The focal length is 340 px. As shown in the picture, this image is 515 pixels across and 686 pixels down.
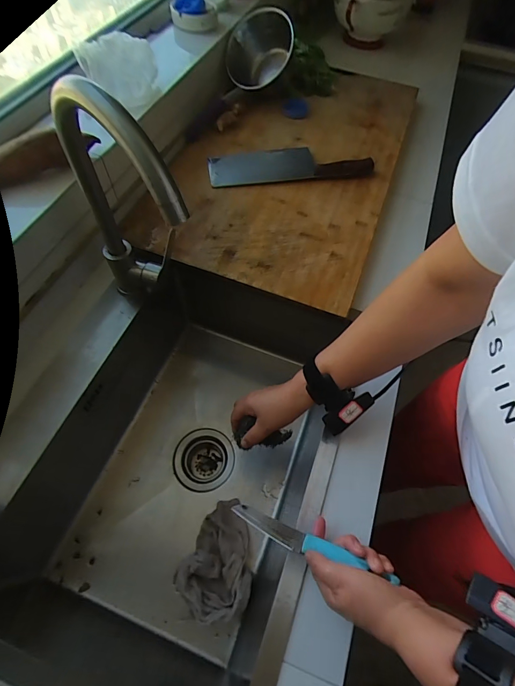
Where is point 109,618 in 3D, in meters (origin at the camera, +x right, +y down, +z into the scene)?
(-0.214, 0.400, 0.499)

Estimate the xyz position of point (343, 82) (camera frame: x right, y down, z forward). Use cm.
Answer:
(22.1, -66.9, 88.4)

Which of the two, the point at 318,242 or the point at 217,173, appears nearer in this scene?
the point at 318,242

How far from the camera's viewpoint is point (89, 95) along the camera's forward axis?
0.903 feet

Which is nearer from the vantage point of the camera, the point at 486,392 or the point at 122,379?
the point at 486,392

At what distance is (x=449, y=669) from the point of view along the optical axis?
26.8 centimetres

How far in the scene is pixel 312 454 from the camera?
641mm

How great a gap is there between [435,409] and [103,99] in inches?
22.13

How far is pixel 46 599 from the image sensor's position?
18.92 inches

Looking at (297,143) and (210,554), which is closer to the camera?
(210,554)

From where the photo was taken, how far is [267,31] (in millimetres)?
819

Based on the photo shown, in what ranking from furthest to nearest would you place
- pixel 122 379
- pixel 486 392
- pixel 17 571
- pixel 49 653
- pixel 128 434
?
pixel 122 379 → pixel 128 434 → pixel 17 571 → pixel 49 653 → pixel 486 392

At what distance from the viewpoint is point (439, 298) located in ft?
1.146

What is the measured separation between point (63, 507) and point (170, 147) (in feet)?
2.508

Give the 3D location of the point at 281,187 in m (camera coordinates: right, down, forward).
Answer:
(0.049, -0.313, 0.692)

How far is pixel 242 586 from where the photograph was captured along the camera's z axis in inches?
20.30

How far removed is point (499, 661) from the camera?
258 millimetres

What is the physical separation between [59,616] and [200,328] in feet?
1.701

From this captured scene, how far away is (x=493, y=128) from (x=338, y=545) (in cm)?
41.1

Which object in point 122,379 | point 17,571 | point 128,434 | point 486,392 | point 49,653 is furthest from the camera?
point 122,379

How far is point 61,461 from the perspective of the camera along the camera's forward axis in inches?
27.01

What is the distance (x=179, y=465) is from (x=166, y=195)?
0.494 m

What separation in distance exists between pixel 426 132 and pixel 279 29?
1.390 ft
